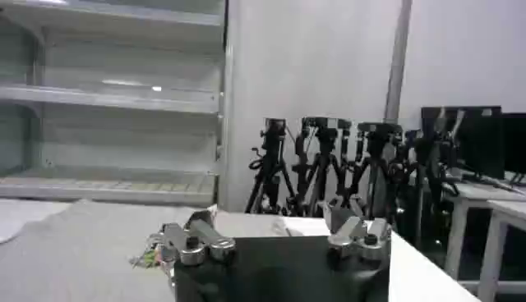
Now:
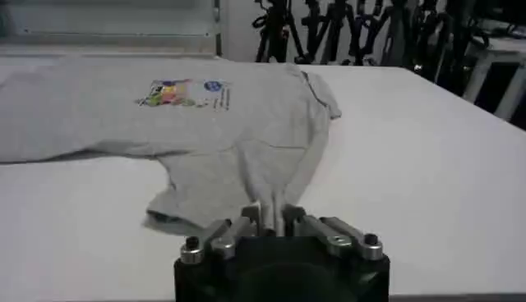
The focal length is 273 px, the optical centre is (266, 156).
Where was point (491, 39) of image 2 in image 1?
[460, 187]
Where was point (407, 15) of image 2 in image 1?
[384, 164]
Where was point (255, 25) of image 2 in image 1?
[251, 167]
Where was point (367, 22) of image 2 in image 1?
[351, 168]
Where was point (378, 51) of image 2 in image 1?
[363, 191]
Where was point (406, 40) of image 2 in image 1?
[386, 185]
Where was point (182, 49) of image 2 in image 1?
[183, 187]
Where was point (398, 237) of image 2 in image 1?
out of view
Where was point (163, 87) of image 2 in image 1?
[159, 243]
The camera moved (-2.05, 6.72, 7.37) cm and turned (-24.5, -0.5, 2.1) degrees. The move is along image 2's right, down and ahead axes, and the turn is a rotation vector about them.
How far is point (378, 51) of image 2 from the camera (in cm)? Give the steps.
Match in image 1: (363, 191)
Lens distortion: small
Corrected for the turn = (363, 191) rotated by (24.5, 0.5, -2.1) degrees = (369, 68)
Parallax in y = 68 − 51 = 17 px
Pixels from centre = 68 − 156 = -88 px
Depth = (focal length × move down − pixels from centre × move ahead) ÷ parallax = (273 × 6.72 − (-88) × 7.37) ÷ 17 = (1834.56 − (-648.56)) ÷ 17 = 2483.12 ÷ 17 = 146.1 cm
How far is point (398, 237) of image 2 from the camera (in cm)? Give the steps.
Match in image 1: out of view, so can't triangulate
Depth by eye ≈ 21.7 cm
